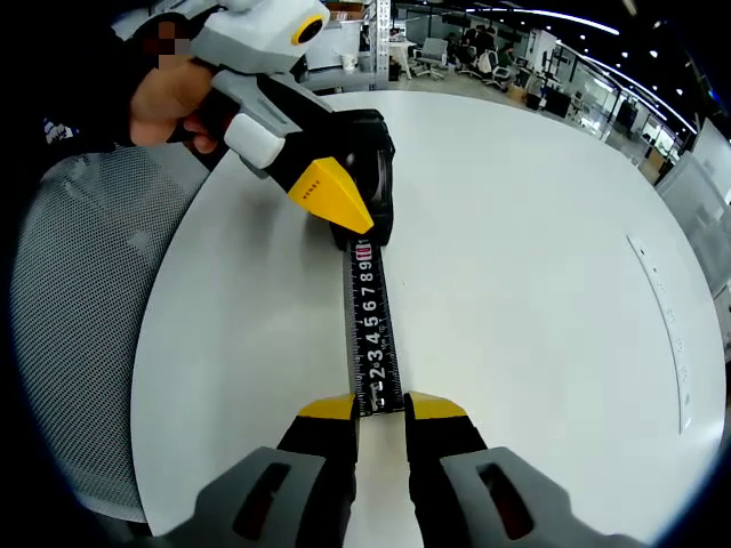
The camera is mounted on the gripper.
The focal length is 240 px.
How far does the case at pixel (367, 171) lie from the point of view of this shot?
13.6 cm

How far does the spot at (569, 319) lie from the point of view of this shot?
14.4 cm

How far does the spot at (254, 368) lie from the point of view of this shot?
13.3 cm

